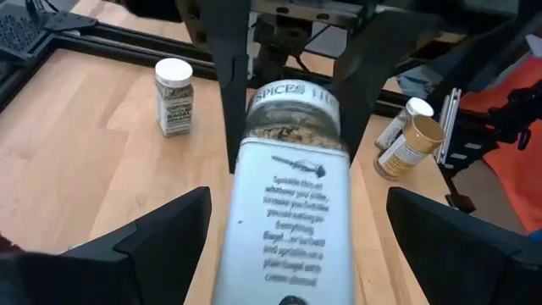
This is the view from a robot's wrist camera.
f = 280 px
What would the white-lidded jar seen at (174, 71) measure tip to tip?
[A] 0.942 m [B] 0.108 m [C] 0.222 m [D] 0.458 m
B
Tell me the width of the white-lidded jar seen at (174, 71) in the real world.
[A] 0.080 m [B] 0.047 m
B
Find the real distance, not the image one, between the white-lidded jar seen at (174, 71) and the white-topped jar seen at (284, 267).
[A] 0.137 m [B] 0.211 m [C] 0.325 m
C
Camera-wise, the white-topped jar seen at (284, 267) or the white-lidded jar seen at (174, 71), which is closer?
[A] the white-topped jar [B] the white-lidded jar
A
